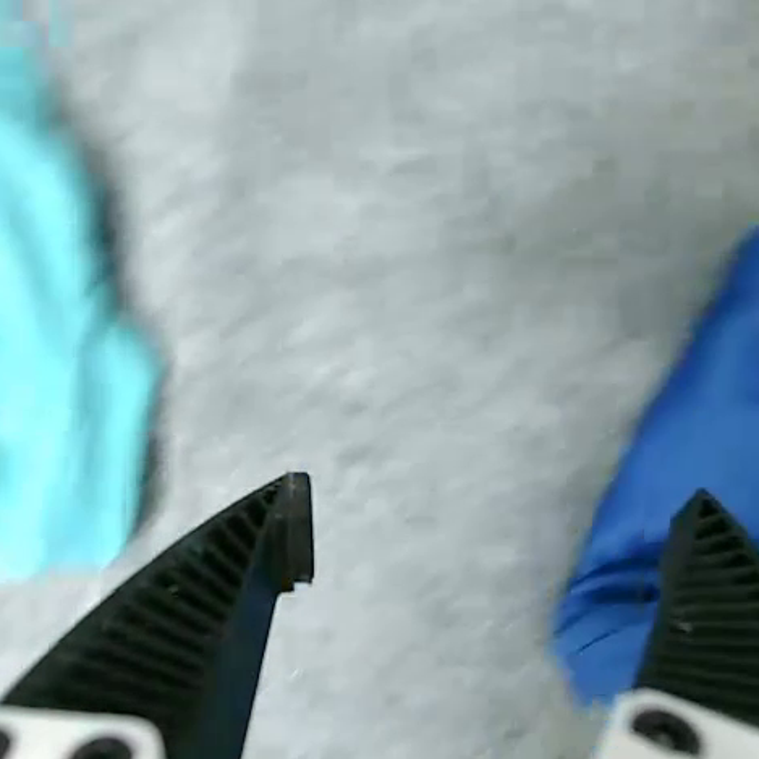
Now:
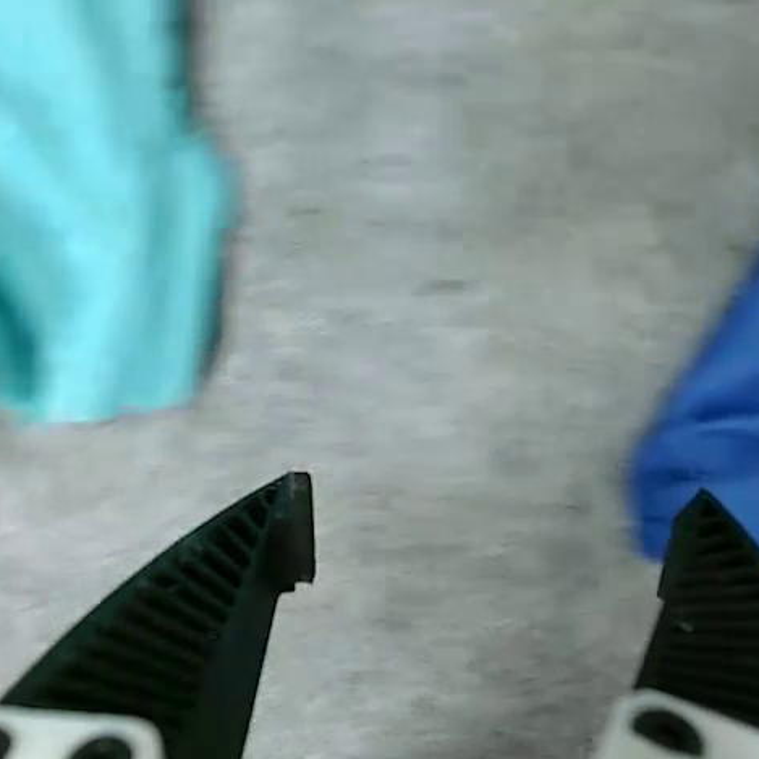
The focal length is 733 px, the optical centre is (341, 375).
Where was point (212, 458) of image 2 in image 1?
hidden
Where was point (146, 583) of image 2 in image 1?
on the gripper
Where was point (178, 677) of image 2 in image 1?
on the gripper
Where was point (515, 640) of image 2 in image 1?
out of view
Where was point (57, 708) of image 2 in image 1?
on the gripper
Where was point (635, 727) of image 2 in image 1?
on the gripper
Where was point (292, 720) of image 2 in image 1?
out of view
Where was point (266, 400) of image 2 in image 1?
hidden
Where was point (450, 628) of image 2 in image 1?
out of view
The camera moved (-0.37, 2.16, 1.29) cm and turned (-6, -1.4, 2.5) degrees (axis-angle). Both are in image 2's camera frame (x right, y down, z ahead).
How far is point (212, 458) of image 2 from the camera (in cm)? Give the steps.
Same point in image 1: hidden, so can't triangulate
Estimated depth ≈ 20.7 cm
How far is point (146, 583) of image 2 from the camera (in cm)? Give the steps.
Same point in image 1: it moves with the camera, so can't triangulate
Estimated depth ≈ 9.9 cm
